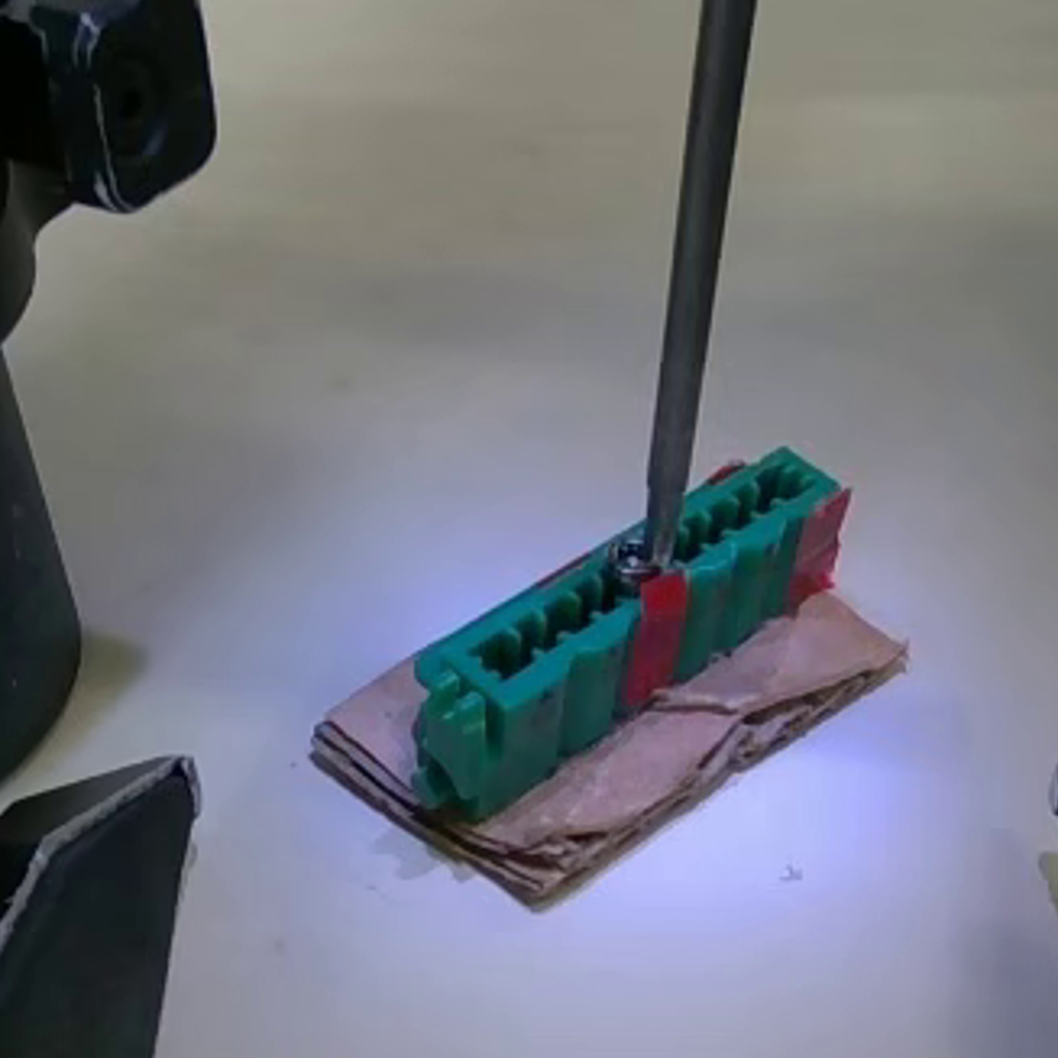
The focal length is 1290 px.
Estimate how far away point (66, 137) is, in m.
0.073
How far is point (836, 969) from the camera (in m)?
0.102
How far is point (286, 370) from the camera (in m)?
0.161
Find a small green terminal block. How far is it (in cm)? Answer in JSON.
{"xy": [571, 658], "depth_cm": 10.3}
